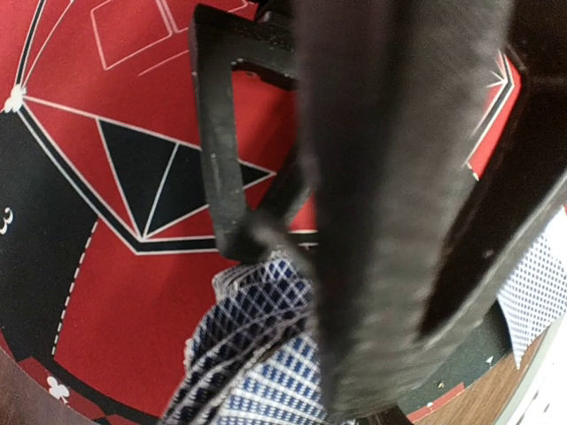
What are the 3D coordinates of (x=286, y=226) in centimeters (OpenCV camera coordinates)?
(-0.2, 0.2, 9.7)

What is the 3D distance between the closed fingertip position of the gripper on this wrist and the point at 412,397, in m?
0.07

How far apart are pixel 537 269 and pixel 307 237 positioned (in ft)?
0.43

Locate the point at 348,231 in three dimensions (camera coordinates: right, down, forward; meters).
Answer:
(0.005, 0.001, 0.025)

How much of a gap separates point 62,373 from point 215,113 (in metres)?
0.14

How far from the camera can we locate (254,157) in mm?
114

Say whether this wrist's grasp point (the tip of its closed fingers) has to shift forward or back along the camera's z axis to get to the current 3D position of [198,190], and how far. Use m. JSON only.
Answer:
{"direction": "forward", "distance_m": 0.018}

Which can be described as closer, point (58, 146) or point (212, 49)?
point (212, 49)

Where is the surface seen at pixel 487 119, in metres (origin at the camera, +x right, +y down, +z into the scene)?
(0.101, -0.052, 0.126)

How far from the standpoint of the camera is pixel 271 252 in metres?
0.09

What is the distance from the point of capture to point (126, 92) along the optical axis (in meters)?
0.11

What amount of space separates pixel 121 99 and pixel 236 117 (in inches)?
2.09

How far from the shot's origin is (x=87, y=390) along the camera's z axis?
105 millimetres

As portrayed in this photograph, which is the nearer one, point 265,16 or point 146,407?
point 265,16

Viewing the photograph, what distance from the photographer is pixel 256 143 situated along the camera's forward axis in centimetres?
11.4

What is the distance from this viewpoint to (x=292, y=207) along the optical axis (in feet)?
0.31

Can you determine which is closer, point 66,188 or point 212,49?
point 212,49

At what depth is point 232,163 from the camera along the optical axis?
81mm

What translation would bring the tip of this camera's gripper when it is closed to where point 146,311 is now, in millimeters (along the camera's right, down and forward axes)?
(-61, -15, 16)

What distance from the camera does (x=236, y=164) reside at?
8.2 cm

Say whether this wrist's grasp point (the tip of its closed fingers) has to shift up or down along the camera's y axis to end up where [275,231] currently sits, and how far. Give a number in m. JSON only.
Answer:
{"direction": "up", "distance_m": 0.049}

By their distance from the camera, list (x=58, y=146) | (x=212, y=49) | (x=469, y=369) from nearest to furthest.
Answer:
(x=212, y=49)
(x=58, y=146)
(x=469, y=369)

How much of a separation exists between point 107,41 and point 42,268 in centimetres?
11.1

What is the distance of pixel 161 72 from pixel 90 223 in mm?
71

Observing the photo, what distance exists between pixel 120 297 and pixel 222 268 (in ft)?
0.15

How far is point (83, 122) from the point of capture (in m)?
0.11

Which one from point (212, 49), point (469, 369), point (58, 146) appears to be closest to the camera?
point (212, 49)
